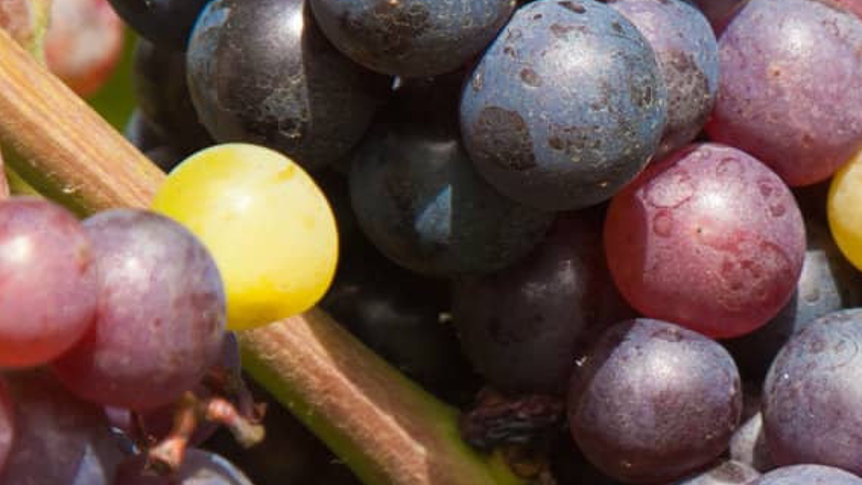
Can you tell how far the yellow grape near (x=257, y=228) is from the camera in cm?

24.5

Can you tell how far the surface at (x=85, y=443) is from the camera in cm?

23.6

Can you tell how far the surface at (x=844, y=47) is from the camera in cm?

26.7

Can you tell how far the surface at (x=225, y=219) is from the camera in cm?

24.5

Can you tell how far the surface at (x=53, y=377) is from the camera in cm?

23.6

Distance between the surface at (x=844, y=47) and the surface at (x=85, y=443) please
[cm]

6.5

Tell me how far it is between the yellow grape near (x=257, y=228) and the surface at (x=225, y=219). [cm]

0.2

